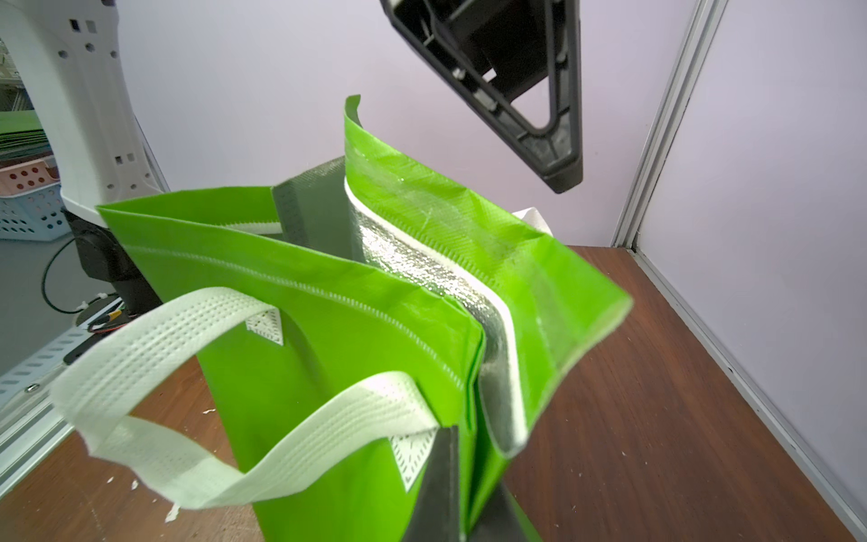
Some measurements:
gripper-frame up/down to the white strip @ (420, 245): 4.8 cm up
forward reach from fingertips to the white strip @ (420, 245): 3.7 cm
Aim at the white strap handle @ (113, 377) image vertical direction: Up
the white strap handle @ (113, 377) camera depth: 8.7 cm
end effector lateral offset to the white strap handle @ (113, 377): 9.6 cm to the left
